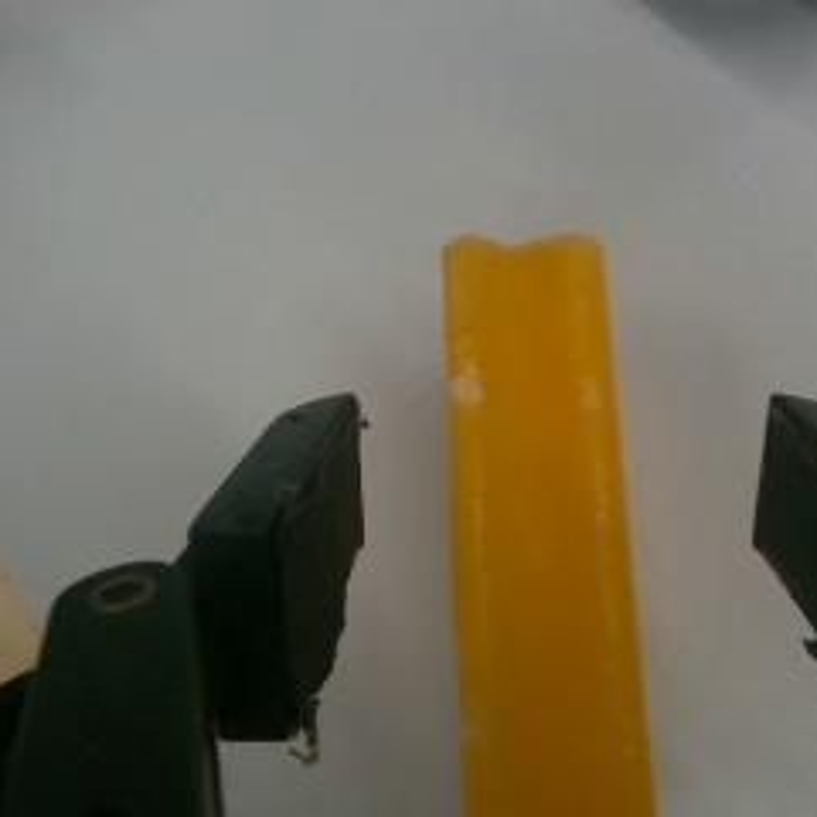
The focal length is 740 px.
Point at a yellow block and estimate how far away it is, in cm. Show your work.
Location: (553, 696)
Edge pixels: (453, 533), (623, 522)
Span in pixels = sqrt((623 - 453)^2 + (533 - 522)^2) = 170 px
Actual span ≈ 2.7 cm
Distance = focal length * actual span / span in pixels = 740 * 2.7 / 170 = 11.8 cm
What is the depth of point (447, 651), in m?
0.177
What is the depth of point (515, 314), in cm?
12.6
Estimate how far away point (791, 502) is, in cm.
9.2
